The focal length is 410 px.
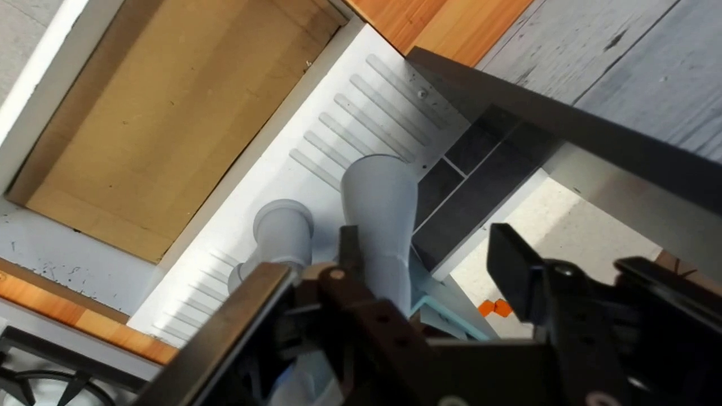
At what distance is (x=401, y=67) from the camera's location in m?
0.301

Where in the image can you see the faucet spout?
(379,203)

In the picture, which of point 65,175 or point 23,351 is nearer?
point 23,351

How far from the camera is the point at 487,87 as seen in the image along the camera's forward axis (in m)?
0.194

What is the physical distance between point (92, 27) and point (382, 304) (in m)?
0.333

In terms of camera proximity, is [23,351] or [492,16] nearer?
[492,16]

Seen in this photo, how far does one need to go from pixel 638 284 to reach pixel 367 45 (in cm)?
23.1

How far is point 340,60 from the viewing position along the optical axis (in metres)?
0.292

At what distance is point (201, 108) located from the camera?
38.3 cm

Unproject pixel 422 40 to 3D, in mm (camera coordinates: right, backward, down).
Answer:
(44, -295, -117)

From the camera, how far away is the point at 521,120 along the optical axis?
0.168 meters

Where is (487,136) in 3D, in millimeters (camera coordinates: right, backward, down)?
(92, -301, -49)

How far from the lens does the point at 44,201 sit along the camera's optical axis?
393 millimetres

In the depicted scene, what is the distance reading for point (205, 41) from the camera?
0.359 metres

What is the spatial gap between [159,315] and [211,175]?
13.9 centimetres

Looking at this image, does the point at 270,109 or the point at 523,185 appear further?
the point at 270,109

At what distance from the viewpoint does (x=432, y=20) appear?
0.951 feet

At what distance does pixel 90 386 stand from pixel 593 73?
0.437 m
